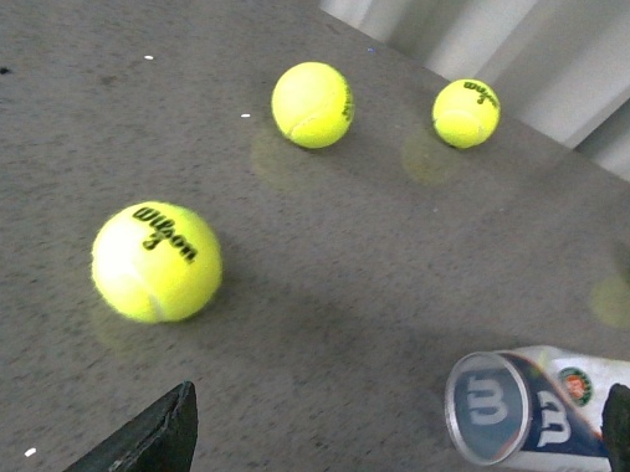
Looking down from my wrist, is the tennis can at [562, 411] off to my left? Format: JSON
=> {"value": false}
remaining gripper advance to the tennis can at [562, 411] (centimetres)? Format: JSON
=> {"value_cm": 16.2}
